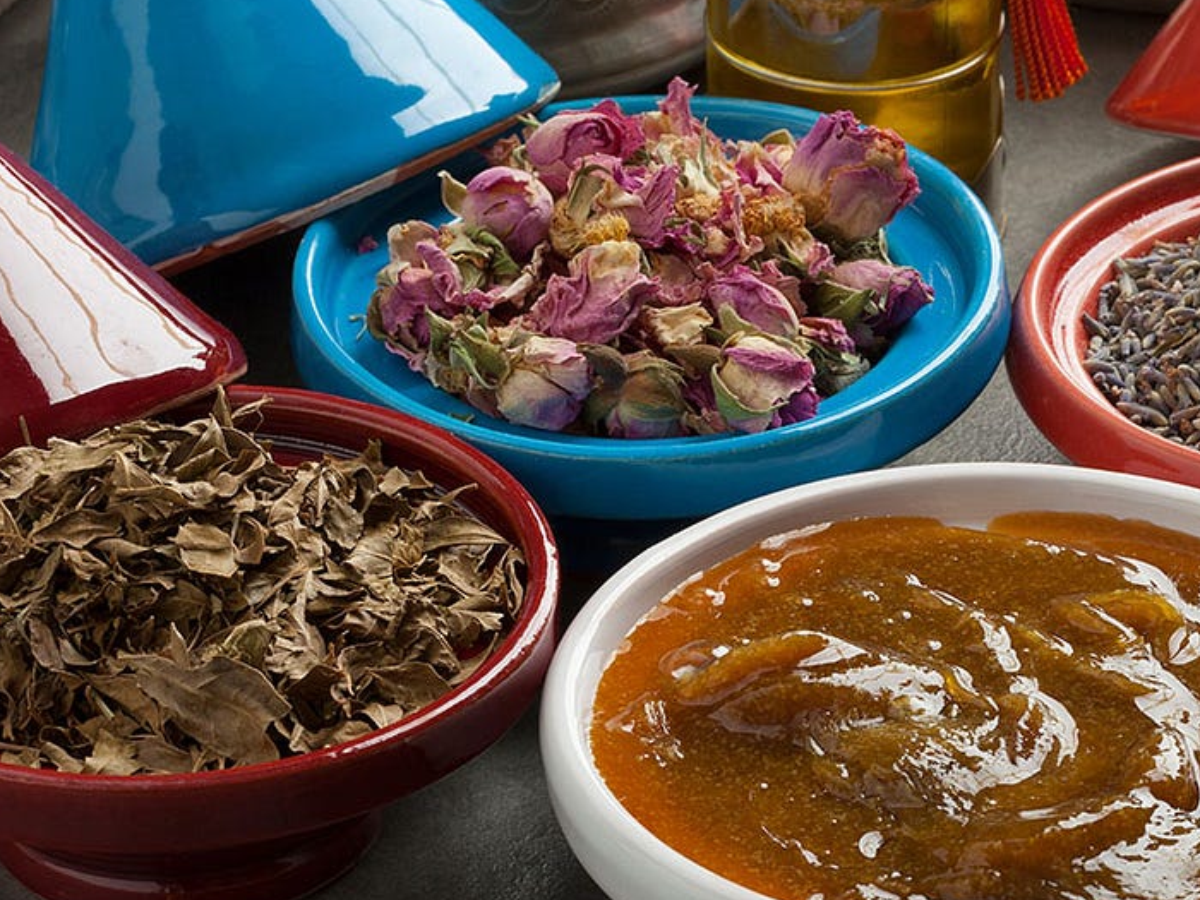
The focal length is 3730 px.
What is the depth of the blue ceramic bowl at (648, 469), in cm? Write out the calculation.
Edge pixels: (301, 380), (972, 190)
Actual size ≈ 12.1 cm
Apparent size = sqrt((972 - 301)^2 + (380 - 190)^2) = 697 px
Distance from the camera = focal length * actual size / apparent size = 3730 * 12.1 / 697 = 64.8 cm
